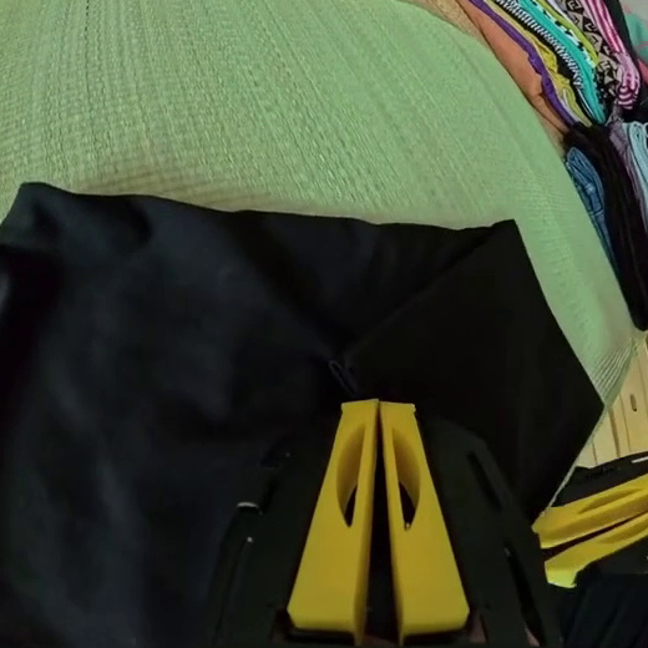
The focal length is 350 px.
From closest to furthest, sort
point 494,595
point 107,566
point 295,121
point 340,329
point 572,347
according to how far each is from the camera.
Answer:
point 494,595, point 107,566, point 340,329, point 295,121, point 572,347

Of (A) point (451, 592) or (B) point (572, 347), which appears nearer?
(A) point (451, 592)

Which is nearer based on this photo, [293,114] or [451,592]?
[451,592]

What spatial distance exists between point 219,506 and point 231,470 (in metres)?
0.018

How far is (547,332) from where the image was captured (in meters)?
0.299

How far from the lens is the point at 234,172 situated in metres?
0.215

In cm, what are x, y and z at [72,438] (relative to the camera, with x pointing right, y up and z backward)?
(-11.1, -4.1, -12.9)

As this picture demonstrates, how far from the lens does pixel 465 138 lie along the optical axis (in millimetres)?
365

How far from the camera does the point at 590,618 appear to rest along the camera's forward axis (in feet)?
0.570

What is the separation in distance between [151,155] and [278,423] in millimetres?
174

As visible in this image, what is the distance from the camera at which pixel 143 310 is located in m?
0.157

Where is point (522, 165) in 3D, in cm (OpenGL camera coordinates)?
(26.1, 23.9, -43.0)

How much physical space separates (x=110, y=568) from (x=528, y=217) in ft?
1.631

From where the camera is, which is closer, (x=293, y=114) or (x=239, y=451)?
(x=239, y=451)

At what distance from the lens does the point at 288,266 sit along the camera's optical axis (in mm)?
193

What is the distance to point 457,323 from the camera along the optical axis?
0.241 m

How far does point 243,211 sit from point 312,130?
0.362ft

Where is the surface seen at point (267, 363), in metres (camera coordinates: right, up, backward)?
(-0.028, -0.019, -0.175)

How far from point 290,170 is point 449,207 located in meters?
0.148

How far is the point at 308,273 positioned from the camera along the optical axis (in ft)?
0.651

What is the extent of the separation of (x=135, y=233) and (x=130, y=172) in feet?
0.185

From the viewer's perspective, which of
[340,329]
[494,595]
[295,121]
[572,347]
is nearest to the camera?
[494,595]

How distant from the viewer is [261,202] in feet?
0.710
